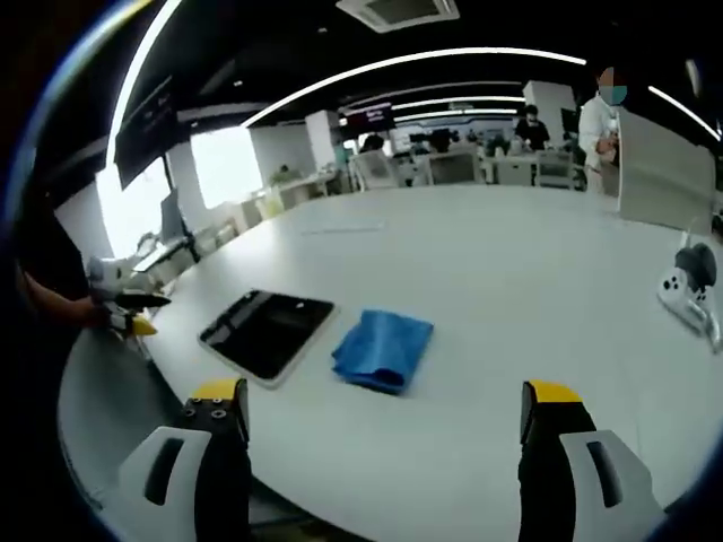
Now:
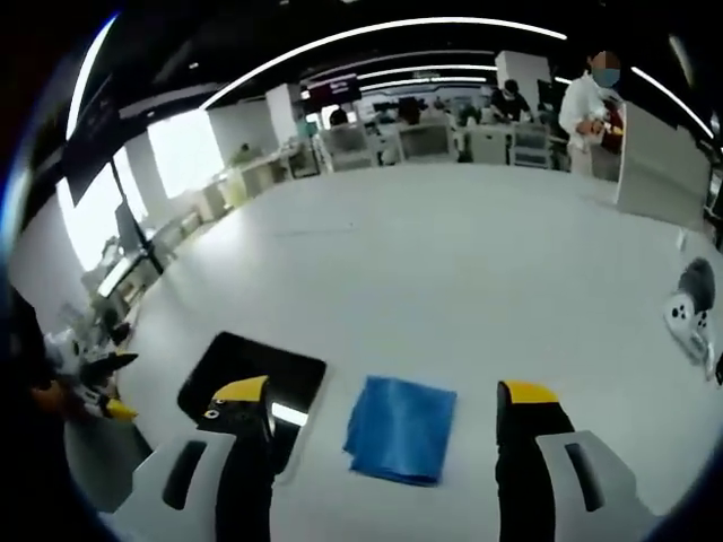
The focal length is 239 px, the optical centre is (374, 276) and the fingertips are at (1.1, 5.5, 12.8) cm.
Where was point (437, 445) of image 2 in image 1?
[411, 358]
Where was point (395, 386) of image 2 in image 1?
[384, 317]
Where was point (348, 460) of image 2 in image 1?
[333, 363]
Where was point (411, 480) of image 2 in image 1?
[383, 383]
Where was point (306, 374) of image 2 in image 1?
[316, 309]
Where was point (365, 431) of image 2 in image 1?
[352, 345]
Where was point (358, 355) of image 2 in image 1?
[361, 301]
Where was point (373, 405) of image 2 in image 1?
[363, 329]
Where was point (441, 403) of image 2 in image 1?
[418, 329]
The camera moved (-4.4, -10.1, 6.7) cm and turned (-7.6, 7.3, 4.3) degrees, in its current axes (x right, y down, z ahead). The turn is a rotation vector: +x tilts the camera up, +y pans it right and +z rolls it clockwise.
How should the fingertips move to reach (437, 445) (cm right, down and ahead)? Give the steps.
Same point in image 1: (411, 358)
Lens distortion: too large to triangulate
Depth by eye ≈ 16.7 cm
Right of the camera ≈ 5.6 cm
Down from the camera ≈ 14.9 cm
Offset = (right, down, depth) - fingertips = (5.6, 14.9, 16.7) - (1.1, 5.5, 12.8) = (4.5, 9.4, 3.9) cm
Between the fingers? no
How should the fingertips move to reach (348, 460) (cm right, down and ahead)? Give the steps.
Same point in image 1: (333, 363)
Lens distortion: too large to triangulate
Depth by eye ≈ 18.0 cm
Right of the camera ≈ -2.5 cm
Down from the camera ≈ 17.8 cm
Offset = (right, down, depth) - fingertips = (-2.5, 17.8, 18.0) - (1.1, 5.5, 12.8) = (-3.6, 12.3, 5.2) cm
Between the fingers? no
